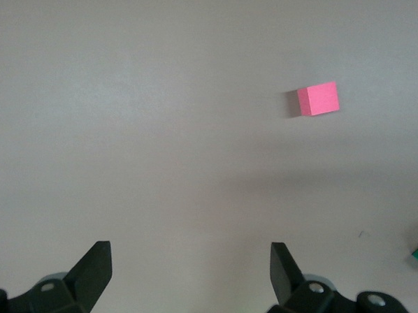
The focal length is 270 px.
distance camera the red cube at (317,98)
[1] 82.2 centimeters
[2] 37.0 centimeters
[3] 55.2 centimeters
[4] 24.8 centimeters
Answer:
3
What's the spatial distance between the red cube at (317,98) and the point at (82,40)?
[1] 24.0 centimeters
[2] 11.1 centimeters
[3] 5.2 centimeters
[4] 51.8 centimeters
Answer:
4
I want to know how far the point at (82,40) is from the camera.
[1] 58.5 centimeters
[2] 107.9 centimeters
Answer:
1
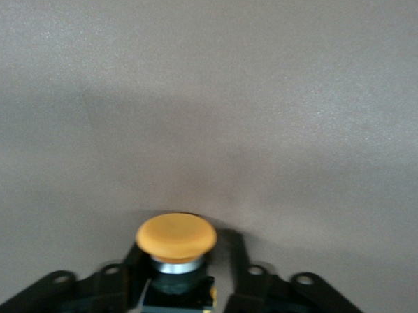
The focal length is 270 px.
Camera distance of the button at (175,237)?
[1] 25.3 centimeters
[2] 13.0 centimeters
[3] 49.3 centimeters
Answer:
2
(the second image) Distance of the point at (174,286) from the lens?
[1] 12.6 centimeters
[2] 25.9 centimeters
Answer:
1
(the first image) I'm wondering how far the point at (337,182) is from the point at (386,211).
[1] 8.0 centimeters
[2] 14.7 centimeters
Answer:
2
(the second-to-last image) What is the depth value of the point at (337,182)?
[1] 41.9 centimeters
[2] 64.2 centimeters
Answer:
2
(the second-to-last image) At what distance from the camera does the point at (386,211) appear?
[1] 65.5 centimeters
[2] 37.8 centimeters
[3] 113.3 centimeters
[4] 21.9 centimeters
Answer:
1
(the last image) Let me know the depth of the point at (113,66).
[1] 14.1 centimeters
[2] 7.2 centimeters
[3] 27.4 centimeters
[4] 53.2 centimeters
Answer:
1
